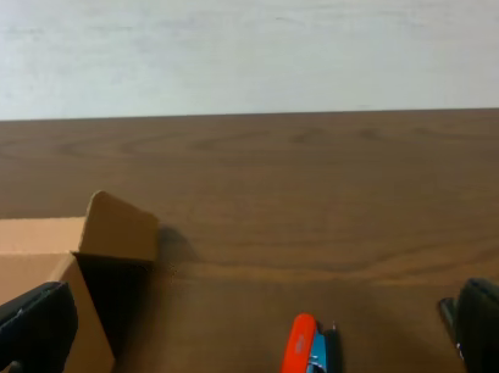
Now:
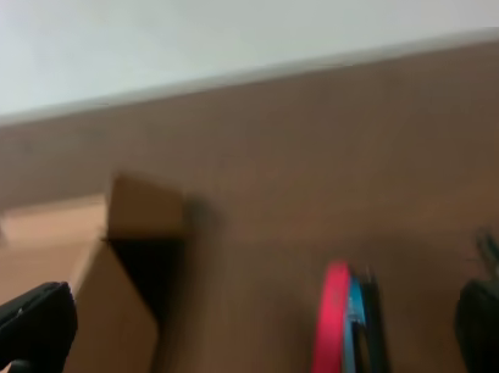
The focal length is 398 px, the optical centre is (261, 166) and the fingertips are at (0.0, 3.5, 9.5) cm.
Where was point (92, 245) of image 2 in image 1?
[64, 258]
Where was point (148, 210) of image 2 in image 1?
[121, 231]
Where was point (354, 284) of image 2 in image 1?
[318, 329]
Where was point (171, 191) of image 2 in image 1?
[149, 215]
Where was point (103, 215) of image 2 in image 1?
[80, 228]
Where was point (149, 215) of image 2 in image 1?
[122, 236]
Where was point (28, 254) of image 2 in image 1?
out of view
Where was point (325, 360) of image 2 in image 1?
out of view
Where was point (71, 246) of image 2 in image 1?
[38, 257]
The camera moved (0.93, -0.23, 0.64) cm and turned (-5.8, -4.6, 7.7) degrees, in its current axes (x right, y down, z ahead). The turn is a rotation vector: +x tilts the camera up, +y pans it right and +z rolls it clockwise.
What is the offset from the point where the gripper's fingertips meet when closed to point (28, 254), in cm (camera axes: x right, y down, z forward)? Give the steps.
Same point in image 1: out of view, so can't triangulate
Estimated depth ≈ 24.3 cm
Right of the camera ≈ -14.4 cm
Down from the camera ≈ 5.4 cm
Offset = (right, down, depth) - fingertips = (-14.4, 5.4, 24.3) - (0.0, 3.5, 9.5) = (-14.4, 1.9, 14.8) cm
Between the fingers? no
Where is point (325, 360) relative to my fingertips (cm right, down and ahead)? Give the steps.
Same point in image 1: out of view, so can't triangulate
Estimated depth ≈ 22.7 cm
Right of the camera = (x - centre x) · depth / focal length = (325 - 261) · 22.7 / 398 = 3.7 cm
Down from the camera = (y - centre y) · depth / focal length = (360 - 166) · 22.7 / 398 = 11.1 cm
Offset = (right, down, depth) - fingertips = (3.7, 11.1, 22.7) - (0.0, 3.5, 9.5) = (3.7, 7.6, 13.2) cm
Between the fingers? no
